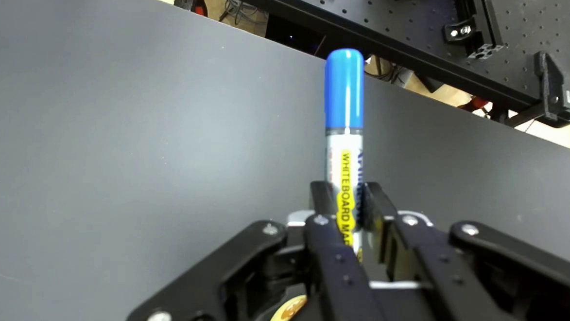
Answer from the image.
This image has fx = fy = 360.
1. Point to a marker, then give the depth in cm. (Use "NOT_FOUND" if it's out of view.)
(343, 149), 17 centimetres
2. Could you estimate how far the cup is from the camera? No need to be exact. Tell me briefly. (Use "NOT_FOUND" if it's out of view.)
NOT_FOUND
